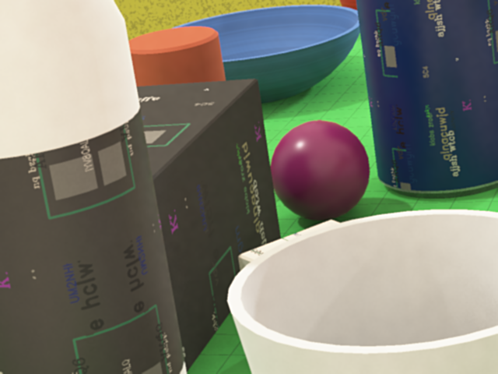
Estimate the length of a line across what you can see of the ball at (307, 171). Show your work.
Actual span ~ 4.1 cm
Edges: (272, 177), (369, 163)
Apparent span = sqrt((369 - 272)**2 + (177 - 163)**2) = 98 px
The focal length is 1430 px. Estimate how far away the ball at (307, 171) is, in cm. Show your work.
Depth = focal length * actual span / apparent span = 1430 * 4.1 / 98 = 59.8 cm
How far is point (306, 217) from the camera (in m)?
0.606
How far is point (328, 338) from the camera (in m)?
0.368
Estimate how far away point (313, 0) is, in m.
4.123
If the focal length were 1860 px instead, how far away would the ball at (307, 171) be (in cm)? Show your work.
Depth = focal length * actual span / apparent span = 1860 * 4.1 / 98 = 77.8 cm
